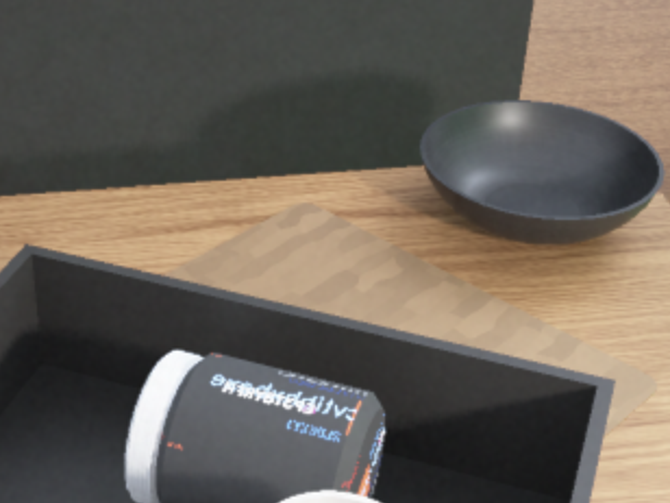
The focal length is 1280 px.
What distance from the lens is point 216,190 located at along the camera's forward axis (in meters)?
0.855

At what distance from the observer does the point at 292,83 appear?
109.5 centimetres

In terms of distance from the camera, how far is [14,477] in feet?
2.018

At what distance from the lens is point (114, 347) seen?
0.665 metres

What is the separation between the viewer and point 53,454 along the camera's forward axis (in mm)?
631

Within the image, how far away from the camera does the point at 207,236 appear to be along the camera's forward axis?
2.653 ft

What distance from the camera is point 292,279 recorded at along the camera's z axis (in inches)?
30.41

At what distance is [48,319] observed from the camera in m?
0.669

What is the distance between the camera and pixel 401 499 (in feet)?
2.035
